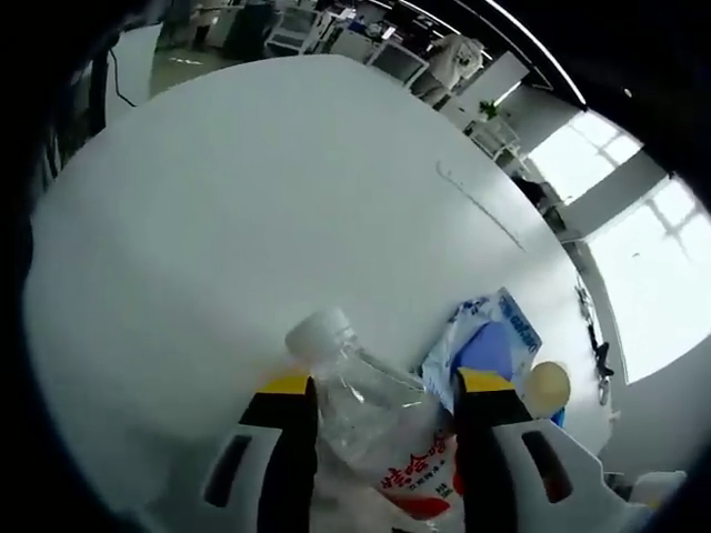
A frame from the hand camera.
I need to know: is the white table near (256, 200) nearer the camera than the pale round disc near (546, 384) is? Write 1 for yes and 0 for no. 1
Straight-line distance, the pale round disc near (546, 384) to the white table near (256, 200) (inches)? around 14.6 in
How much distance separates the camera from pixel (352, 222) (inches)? around 8.2 in
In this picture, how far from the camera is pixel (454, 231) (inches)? around 12.2 in
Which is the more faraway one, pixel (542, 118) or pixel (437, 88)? pixel (542, 118)
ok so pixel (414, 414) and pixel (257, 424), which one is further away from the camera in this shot pixel (414, 414)
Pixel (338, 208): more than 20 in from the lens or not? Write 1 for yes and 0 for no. 0
